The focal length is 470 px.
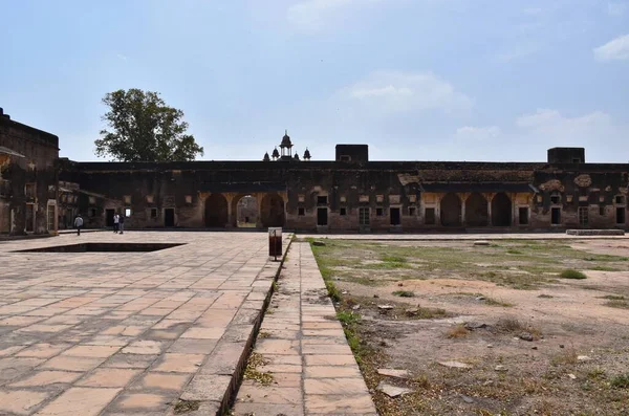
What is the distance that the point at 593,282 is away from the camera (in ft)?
30.2

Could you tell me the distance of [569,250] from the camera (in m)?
17.9

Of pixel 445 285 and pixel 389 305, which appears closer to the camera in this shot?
pixel 389 305

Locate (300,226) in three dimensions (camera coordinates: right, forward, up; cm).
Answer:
(-100, 3306, -134)

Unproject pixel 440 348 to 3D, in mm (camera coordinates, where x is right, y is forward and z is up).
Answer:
(1224, 4523, -1361)

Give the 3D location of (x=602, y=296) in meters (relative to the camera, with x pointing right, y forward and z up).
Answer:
(4.67, 7.58, -1.43)

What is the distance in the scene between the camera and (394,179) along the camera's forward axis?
33750mm

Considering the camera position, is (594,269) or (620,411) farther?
(594,269)

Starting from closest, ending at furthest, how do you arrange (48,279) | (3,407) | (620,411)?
(3,407) < (620,411) < (48,279)

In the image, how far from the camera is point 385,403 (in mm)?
3180

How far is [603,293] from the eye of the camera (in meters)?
7.83

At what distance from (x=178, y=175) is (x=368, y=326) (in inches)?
1160

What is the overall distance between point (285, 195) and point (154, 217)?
30.7ft

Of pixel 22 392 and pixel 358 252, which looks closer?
pixel 22 392

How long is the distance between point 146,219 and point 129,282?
27.2m

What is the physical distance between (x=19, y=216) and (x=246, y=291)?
1763 centimetres

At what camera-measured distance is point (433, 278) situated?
31.3 feet

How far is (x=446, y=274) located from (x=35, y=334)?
8.21 meters

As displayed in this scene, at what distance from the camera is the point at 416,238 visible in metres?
25.1

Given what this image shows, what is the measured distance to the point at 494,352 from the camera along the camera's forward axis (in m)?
4.39

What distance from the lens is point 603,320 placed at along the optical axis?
5.76 m

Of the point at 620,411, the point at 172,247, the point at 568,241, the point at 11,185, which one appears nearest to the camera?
the point at 620,411

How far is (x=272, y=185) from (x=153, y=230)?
333 inches
